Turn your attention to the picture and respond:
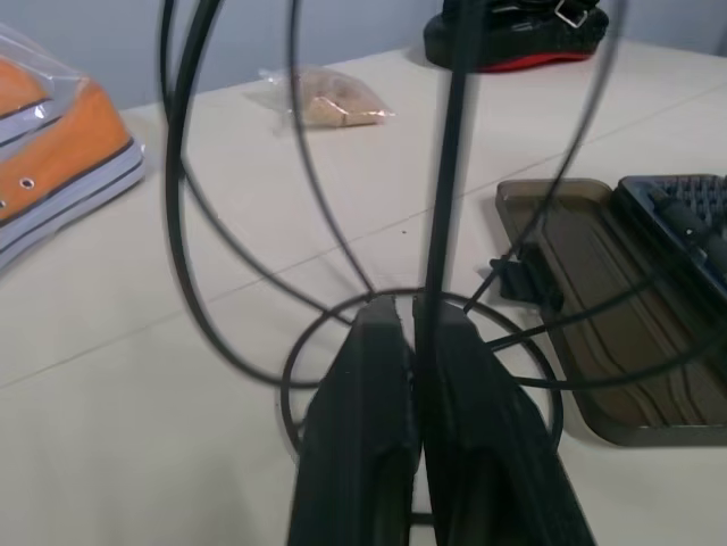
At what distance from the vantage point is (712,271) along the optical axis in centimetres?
23.4

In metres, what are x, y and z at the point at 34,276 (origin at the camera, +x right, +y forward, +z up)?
(-0.215, 0.290, -0.001)

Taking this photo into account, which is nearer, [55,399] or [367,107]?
[55,399]

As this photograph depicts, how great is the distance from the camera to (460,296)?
256mm

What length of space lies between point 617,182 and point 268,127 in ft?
1.08

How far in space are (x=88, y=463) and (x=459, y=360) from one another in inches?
7.41

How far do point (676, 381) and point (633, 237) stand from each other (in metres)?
0.12

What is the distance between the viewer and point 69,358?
233 millimetres

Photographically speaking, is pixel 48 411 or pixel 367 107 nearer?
pixel 48 411

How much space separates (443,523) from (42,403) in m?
0.22

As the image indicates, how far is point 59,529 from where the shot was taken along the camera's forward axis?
0.17 meters

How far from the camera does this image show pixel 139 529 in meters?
0.17

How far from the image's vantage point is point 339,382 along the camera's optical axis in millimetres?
67

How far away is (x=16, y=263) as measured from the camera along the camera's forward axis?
0.987 ft

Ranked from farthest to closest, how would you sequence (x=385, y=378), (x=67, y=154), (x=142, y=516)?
(x=67, y=154) → (x=142, y=516) → (x=385, y=378)

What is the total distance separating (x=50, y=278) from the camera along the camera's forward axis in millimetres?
288

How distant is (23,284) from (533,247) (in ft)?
1.06

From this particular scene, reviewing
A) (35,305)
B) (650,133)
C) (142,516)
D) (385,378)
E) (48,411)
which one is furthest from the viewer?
(650,133)

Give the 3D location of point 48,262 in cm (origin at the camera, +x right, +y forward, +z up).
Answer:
(-21.5, 30.2, 0.9)

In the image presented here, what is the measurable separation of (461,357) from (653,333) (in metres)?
0.20

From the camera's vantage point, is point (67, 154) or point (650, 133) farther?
point (650, 133)

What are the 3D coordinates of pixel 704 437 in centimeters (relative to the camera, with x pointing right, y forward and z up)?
(14.0, 18.1, -6.6)

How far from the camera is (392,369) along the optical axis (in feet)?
0.22
